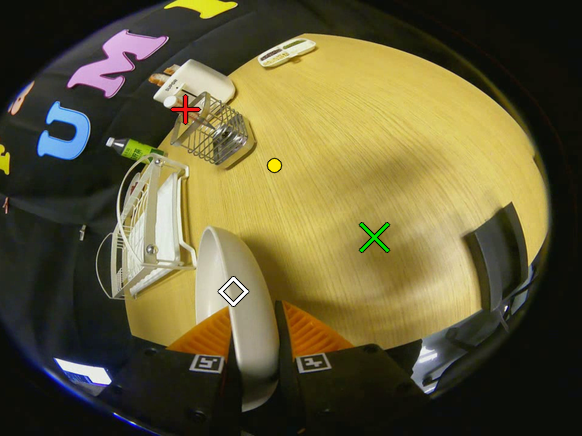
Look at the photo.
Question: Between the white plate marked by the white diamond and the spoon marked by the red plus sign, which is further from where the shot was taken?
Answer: the spoon

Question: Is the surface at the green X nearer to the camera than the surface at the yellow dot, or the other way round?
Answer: the surface at the green X

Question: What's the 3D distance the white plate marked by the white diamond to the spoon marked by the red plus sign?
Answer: 20.1 cm

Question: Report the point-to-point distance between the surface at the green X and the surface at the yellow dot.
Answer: 15.2 cm

